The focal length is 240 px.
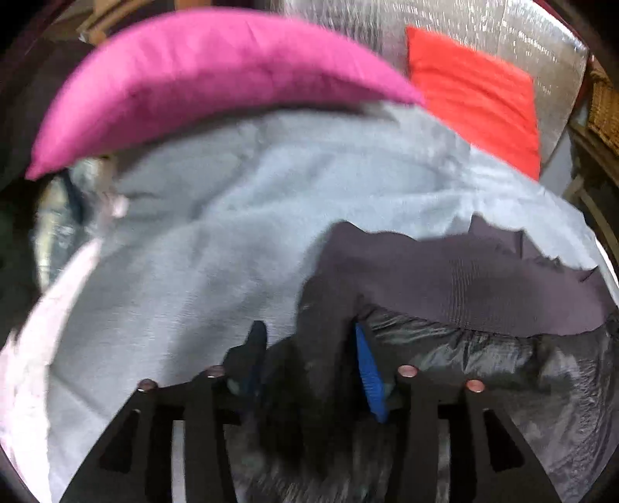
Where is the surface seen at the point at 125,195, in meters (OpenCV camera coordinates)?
(-0.215, -0.082, 0.211)

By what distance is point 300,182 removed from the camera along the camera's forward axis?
206mm

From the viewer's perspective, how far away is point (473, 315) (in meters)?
0.11

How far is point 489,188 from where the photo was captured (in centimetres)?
25.6

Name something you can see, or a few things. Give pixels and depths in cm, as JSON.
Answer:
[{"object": "dark jacket", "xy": [464, 286], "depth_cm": 12.3}]

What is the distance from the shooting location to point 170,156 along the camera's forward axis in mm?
198

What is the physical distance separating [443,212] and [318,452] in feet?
0.76

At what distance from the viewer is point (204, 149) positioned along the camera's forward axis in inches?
7.90

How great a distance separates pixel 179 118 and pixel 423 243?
22.8 centimetres

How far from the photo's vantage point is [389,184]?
0.21 meters

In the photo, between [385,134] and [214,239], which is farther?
[385,134]

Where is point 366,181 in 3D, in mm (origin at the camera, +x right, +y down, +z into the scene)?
(54, -79, 209)

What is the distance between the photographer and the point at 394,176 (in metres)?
0.21

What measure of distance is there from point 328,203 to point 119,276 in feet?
0.66

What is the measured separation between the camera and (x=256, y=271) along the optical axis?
16.7cm

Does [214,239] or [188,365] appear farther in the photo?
[214,239]

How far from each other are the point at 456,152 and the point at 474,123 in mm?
178

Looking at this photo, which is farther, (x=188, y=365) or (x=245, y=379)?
(x=188, y=365)
